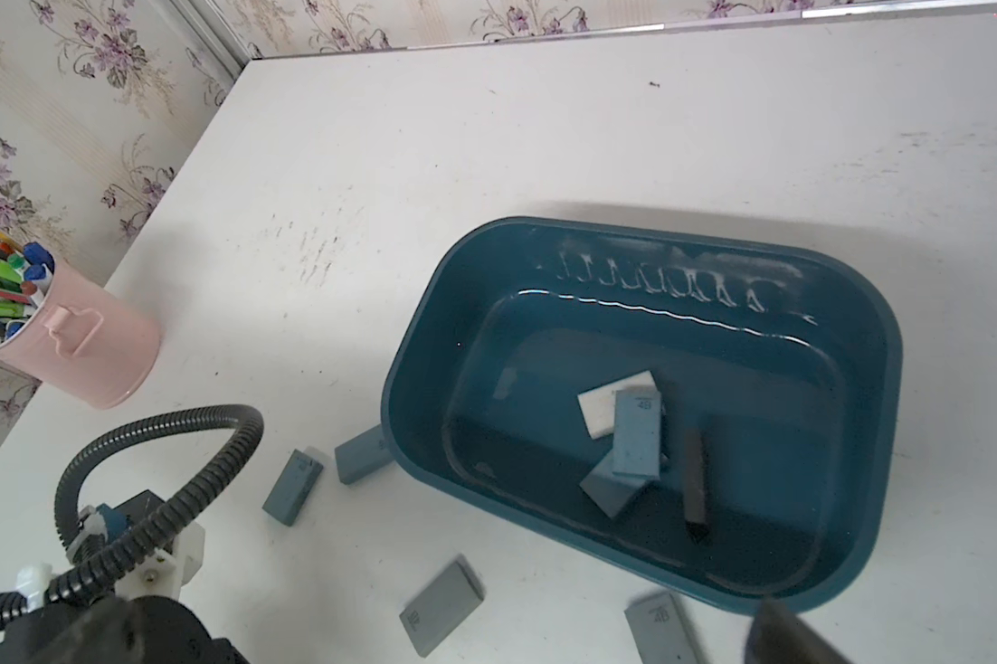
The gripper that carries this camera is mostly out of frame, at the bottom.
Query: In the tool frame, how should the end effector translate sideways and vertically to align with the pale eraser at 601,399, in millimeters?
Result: Right by 100 mm, down by 130 mm.
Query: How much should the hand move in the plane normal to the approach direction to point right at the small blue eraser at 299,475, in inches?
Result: Left by 3.7 in, down by 8.5 in.
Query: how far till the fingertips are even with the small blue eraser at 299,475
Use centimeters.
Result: ~26.8 cm.
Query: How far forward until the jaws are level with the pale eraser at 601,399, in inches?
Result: ~9.3 in.
